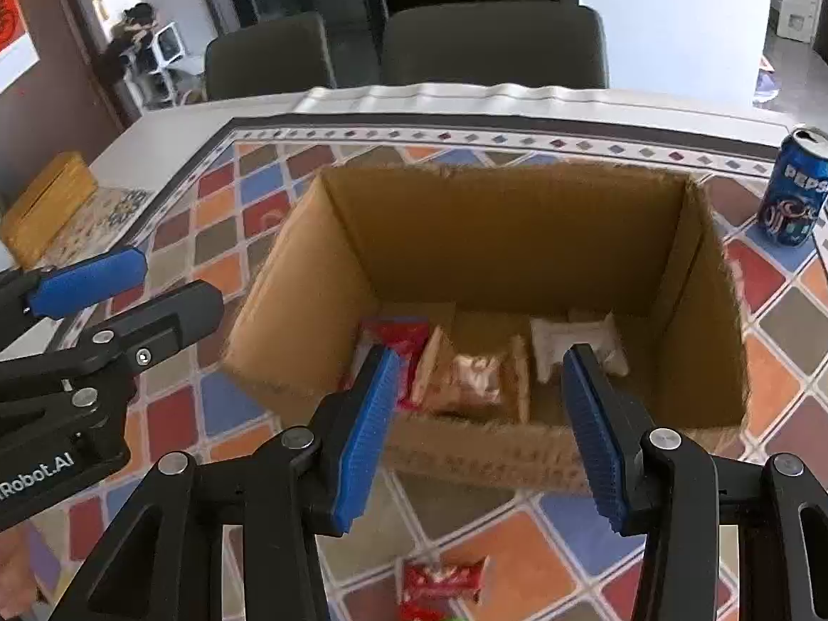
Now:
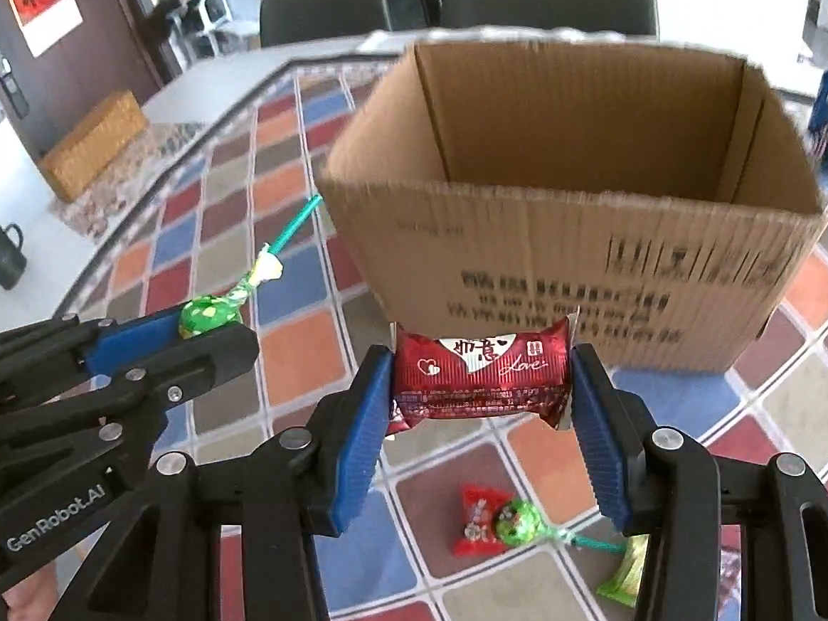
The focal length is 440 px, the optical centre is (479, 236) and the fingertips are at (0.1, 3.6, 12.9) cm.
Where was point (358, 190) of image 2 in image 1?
[259, 384]
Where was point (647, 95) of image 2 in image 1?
[574, 220]
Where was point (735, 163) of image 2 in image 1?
[671, 287]
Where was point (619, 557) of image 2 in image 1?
out of view
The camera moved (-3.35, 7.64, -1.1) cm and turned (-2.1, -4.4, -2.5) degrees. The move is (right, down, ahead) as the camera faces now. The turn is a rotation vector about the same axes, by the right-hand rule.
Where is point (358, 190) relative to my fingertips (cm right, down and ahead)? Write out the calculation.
In image 1: (259, 384)
Lens distortion: too large to triangulate
Depth by eye ≈ 18.9 cm
Right of the camera ≈ -5.4 cm
Down from the camera ≈ -2.1 cm
Offset = (right, down, depth) − fingertips = (-5.4, -2.1, 18.9) − (0.1, 3.6, 12.9) = (-5.5, -5.7, 6.0) cm
Between the fingers? no
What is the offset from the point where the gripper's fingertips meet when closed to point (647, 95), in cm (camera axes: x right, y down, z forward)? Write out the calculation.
In image 1: (574, 220)
Lens distortion: too large to triangulate
Depth by eye ≈ 26.5 cm
Right of the camera ≈ 11.1 cm
Down from the camera ≈ -9.3 cm
Offset = (right, down, depth) − fingertips = (11.1, -9.3, 26.5) − (0.1, 3.6, 12.9) = (11.0, -12.9, 13.6) cm
Between the fingers? no
